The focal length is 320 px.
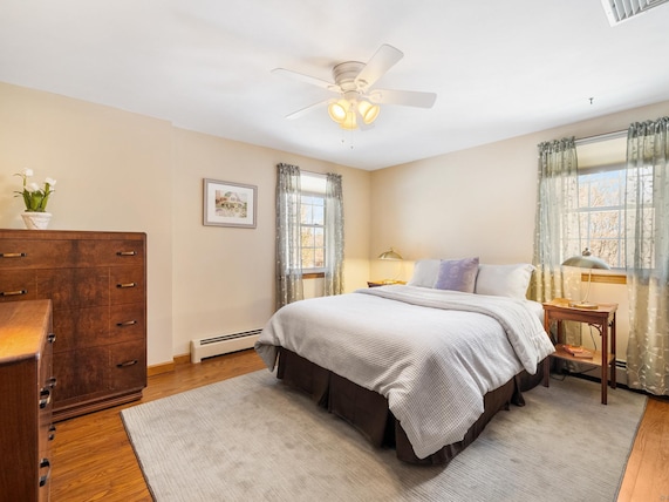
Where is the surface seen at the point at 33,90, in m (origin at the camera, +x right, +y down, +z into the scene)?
(-2.34, -1.25, 2.59)

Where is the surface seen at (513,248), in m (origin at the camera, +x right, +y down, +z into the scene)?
(1.98, -0.03, 3.45)

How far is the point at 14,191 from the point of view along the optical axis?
8.26 ft

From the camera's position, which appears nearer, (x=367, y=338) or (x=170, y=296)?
(x=367, y=338)

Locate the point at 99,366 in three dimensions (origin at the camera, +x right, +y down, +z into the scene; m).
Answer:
(-1.76, 0.87, 2.47)

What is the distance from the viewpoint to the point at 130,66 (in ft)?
7.34

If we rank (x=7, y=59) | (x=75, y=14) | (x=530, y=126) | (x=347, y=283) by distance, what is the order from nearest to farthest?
(x=75, y=14)
(x=7, y=59)
(x=530, y=126)
(x=347, y=283)

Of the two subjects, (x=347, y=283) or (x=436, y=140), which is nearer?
(x=436, y=140)

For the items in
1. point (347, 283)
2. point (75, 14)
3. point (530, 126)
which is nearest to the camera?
point (75, 14)

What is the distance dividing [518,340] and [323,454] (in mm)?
1492

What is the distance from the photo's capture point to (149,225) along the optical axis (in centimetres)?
312

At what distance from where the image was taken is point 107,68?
2.27 meters

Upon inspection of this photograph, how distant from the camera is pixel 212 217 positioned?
3627 mm

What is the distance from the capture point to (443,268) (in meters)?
3.44

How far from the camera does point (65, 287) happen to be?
91.8 inches

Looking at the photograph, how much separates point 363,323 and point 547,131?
9.29ft

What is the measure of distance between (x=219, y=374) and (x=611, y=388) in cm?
355

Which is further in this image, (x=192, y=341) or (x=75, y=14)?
(x=192, y=341)

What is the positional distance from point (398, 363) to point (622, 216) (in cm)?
257

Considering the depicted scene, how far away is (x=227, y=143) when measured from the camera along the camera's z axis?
12.2 ft

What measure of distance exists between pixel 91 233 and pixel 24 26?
126cm

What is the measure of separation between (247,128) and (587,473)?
3.76m

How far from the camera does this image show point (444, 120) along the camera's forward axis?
3.05 metres
